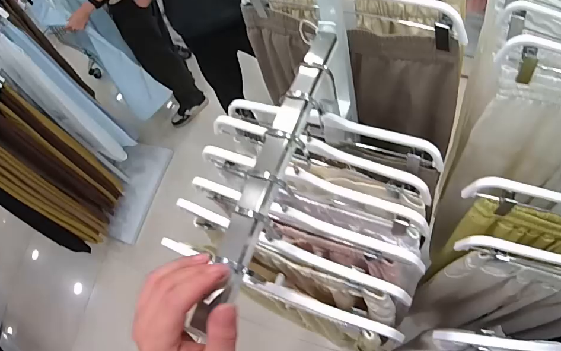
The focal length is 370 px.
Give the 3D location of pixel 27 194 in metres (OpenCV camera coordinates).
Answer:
(-1.075, 0.077, 1.264)

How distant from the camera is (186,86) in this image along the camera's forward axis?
210.6 cm

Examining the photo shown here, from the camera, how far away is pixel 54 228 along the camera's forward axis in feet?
4.71

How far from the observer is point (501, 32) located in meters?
0.43

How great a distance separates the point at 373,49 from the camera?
505 millimetres

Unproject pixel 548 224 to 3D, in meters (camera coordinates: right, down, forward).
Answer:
(0.389, 0.074, 0.424)

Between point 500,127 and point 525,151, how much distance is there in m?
0.08

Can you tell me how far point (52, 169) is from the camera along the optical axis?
1.31m

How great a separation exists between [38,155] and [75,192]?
25.6cm

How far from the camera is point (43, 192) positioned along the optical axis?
1.30 meters

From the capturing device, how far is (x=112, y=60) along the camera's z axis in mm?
1432

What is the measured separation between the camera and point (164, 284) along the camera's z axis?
266 mm

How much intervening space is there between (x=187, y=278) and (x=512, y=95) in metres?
0.45

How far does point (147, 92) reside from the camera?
163.6cm

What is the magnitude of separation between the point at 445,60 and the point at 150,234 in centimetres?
171.8

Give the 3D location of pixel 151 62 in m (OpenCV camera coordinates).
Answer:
(-0.663, -0.564, 1.704)
